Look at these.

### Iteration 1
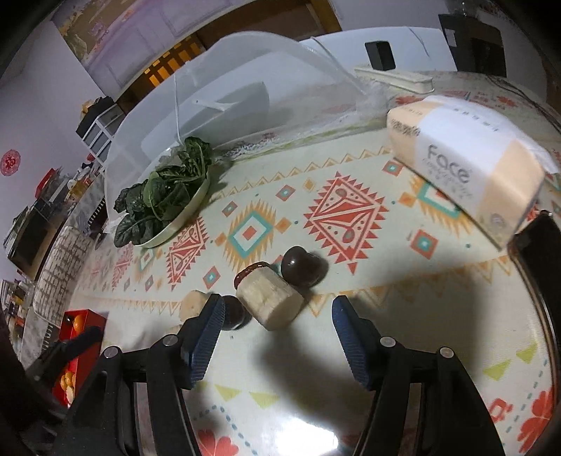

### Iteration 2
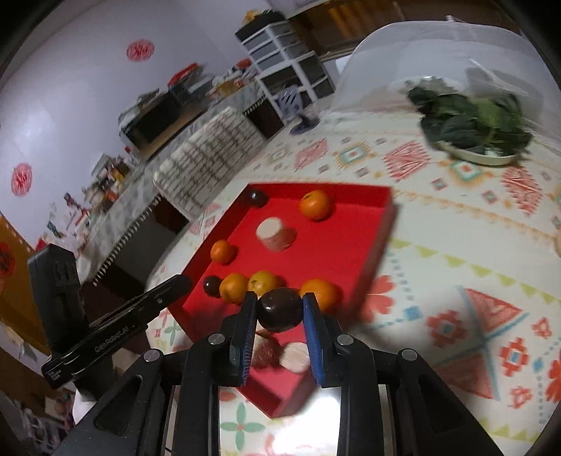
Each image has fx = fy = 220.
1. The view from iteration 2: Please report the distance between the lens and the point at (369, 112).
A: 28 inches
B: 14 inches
B
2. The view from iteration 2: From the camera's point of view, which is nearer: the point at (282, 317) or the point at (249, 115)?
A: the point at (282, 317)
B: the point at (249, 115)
A
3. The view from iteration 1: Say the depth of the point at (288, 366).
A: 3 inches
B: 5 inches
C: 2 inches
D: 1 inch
B
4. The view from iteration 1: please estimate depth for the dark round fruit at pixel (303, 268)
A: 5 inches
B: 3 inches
A
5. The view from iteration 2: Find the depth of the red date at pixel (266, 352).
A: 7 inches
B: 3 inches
A
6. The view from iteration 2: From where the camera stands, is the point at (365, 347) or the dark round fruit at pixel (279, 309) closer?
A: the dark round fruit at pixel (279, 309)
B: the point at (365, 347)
B
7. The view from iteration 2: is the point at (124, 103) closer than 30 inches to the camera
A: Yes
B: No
B
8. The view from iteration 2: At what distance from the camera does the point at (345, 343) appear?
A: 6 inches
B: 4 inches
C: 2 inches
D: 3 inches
D
